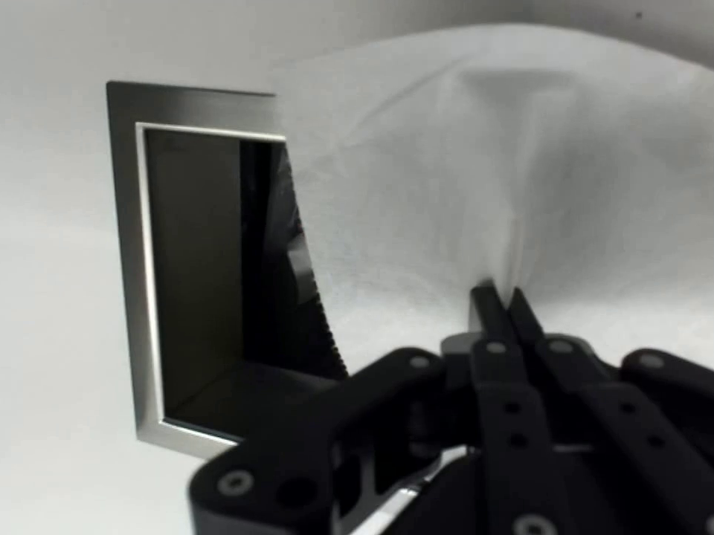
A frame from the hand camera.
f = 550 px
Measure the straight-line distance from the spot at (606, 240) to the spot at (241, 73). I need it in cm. It's about 15.6 cm.
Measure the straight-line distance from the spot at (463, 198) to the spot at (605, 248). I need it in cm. It's about 4.6 cm.
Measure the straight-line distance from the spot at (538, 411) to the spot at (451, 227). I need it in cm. It's about 7.7 cm.
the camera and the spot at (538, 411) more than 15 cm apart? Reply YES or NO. NO.
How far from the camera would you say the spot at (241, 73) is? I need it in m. 0.227 m or so.
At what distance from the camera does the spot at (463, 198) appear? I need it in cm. 15.8 cm.
